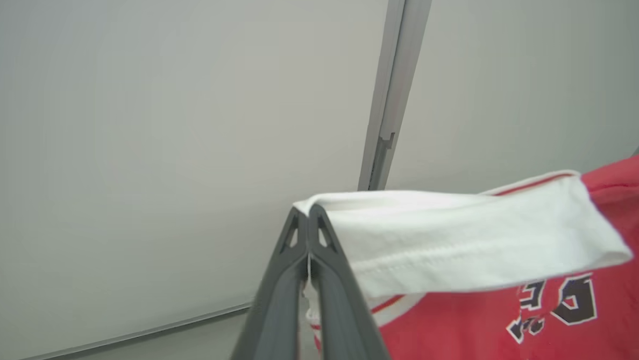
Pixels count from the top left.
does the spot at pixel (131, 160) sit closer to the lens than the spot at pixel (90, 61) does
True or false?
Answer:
false
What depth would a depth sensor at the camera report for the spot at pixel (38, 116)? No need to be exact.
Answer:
26 cm
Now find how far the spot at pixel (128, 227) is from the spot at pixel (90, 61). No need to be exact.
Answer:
21 cm
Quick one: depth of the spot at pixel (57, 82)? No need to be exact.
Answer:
25 cm
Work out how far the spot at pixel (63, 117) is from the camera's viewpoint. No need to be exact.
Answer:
27 cm
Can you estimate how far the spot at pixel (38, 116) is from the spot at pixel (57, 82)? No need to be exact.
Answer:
4 cm
